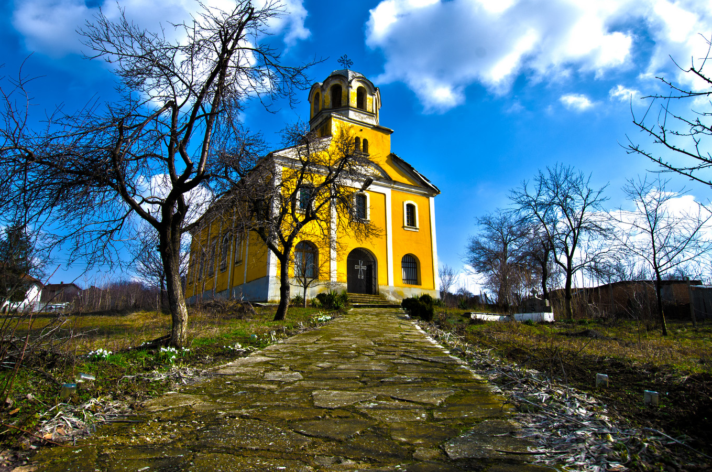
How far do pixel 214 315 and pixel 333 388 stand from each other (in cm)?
964

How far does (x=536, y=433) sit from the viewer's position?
9.85ft

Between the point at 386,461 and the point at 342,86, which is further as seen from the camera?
the point at 342,86

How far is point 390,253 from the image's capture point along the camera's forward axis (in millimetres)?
22322

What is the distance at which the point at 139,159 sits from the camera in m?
6.36

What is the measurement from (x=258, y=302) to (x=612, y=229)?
16.6 m

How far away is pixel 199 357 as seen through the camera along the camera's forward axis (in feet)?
19.2

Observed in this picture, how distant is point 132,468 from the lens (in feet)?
8.09

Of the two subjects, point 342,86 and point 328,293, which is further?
point 342,86

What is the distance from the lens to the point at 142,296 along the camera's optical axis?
2993cm

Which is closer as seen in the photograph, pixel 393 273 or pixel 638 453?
pixel 638 453

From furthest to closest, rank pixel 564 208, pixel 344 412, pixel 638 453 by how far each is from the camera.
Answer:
pixel 564 208 > pixel 344 412 > pixel 638 453

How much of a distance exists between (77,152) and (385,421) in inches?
202

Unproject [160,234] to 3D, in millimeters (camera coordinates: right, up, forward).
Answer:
(-3134, 33, 6687)

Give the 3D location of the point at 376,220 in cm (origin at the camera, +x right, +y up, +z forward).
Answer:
(106, 84, 2245)

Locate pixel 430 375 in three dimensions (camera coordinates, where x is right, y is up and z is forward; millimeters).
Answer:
(839, -1580, 4893)

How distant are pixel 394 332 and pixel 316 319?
119 inches

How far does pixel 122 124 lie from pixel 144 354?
322 centimetres

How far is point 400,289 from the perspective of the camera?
72.5 feet

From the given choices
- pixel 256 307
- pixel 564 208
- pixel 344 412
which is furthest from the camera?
pixel 564 208

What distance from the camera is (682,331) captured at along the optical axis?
11.9m

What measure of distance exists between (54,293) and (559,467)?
11.5 ft

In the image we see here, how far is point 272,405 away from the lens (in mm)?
3733
